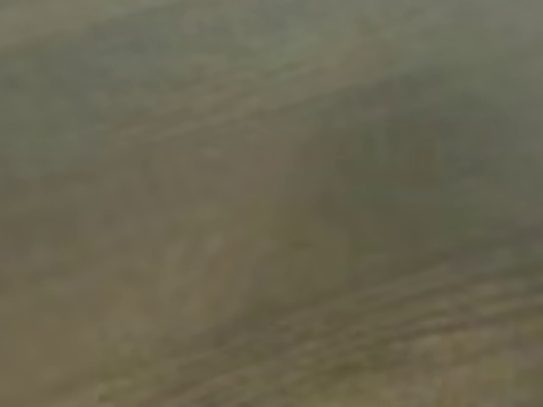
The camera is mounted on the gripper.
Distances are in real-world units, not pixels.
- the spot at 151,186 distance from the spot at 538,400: 219 mm
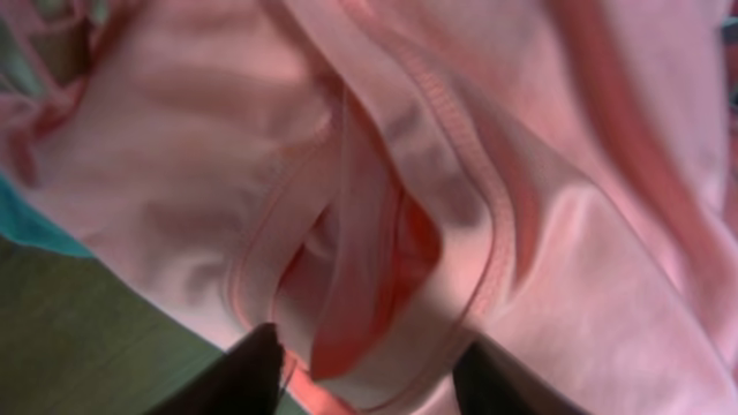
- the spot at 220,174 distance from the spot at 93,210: 46 mm
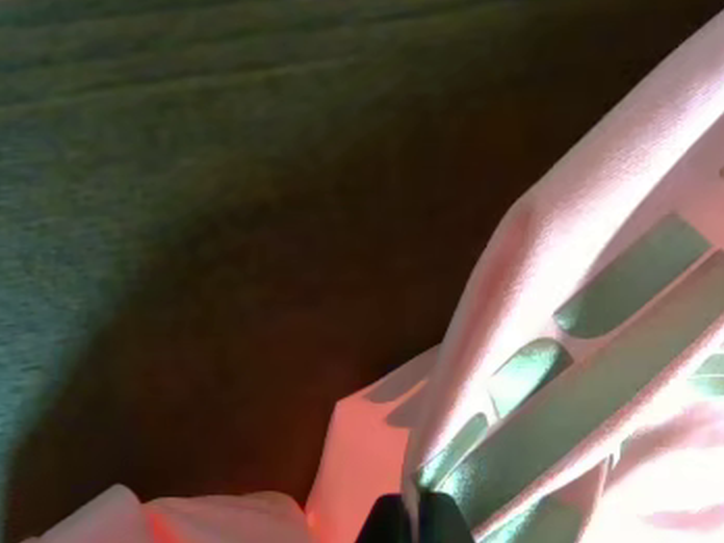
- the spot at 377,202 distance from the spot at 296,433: 61 mm
